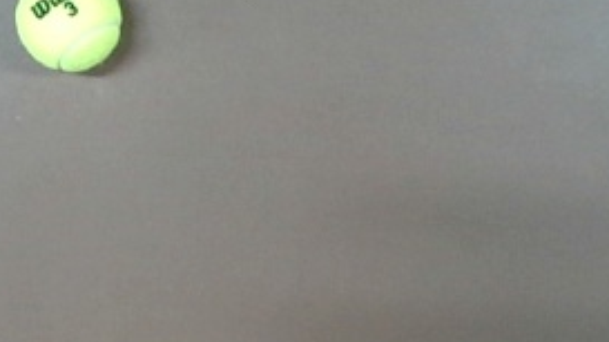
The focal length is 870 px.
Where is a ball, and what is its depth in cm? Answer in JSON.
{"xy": [70, 12], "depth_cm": 54.6}
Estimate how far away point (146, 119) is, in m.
0.613
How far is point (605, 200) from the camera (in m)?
0.619
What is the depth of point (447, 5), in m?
0.598
